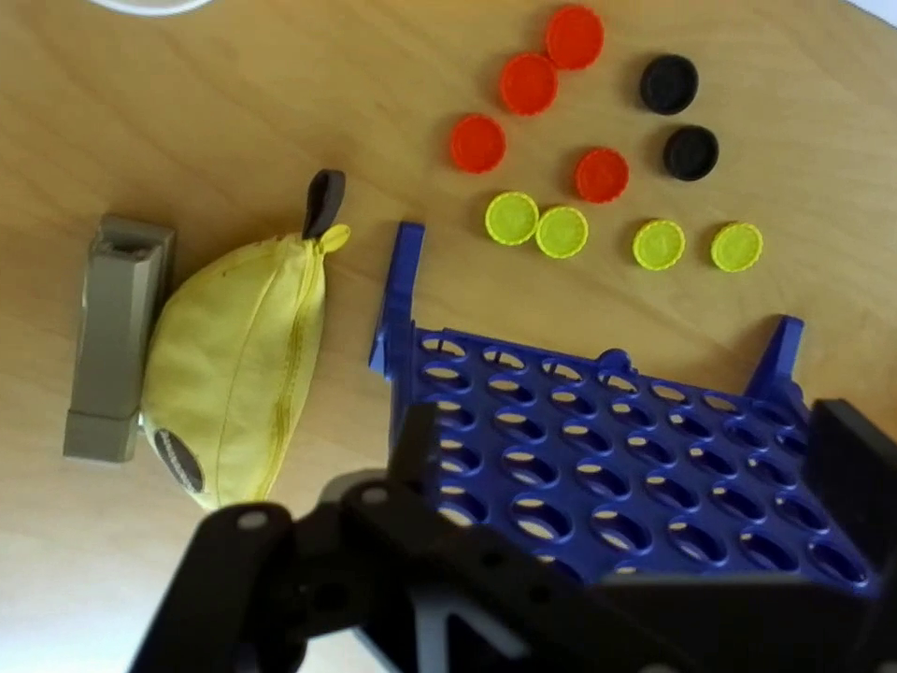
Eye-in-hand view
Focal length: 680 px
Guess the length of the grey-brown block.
140 millimeters.
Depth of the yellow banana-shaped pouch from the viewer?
396 millimeters.
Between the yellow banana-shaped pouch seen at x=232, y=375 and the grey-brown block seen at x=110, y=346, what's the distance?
67 millimeters.
